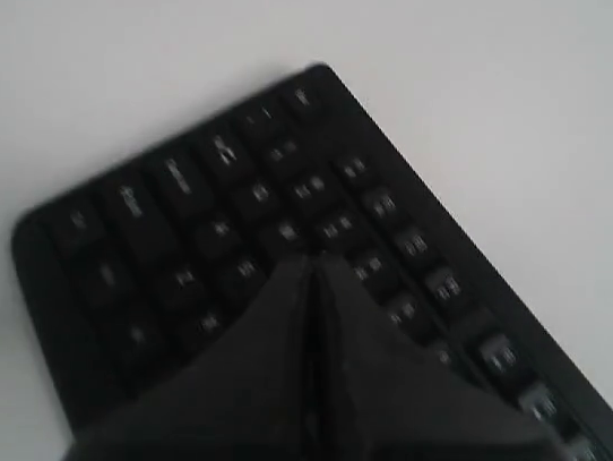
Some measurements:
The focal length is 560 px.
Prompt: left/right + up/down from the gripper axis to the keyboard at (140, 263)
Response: Left 58 millimeters, down 26 millimeters.

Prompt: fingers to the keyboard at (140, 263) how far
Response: Approximately 95 millimeters.

